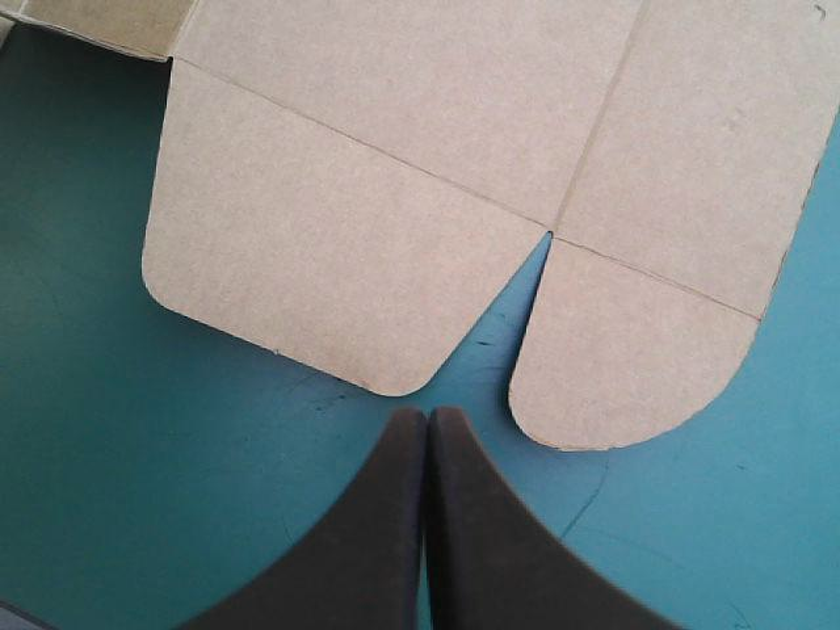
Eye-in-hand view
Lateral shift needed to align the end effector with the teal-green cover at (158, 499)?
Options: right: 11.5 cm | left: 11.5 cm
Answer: left: 11.5 cm
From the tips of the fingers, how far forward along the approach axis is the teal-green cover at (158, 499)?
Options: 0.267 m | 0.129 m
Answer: 0.129 m
